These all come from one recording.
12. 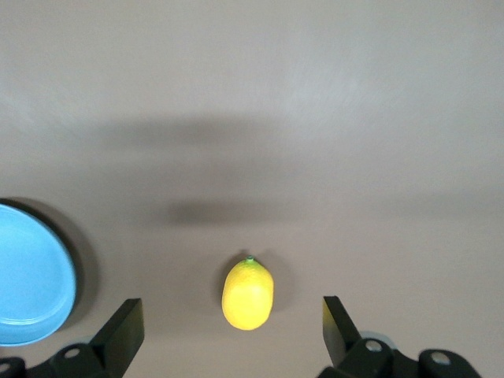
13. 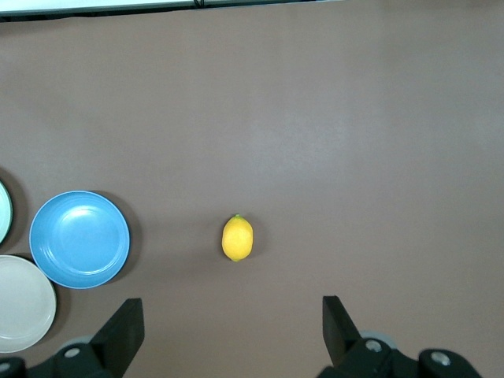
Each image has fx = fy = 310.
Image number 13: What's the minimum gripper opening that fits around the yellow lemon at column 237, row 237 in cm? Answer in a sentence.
The width of the yellow lemon at column 237, row 237 is 5.8 cm.

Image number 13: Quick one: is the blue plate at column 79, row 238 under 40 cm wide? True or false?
true

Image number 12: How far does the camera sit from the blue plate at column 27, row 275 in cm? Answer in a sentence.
The depth of the blue plate at column 27, row 275 is 40.1 cm.

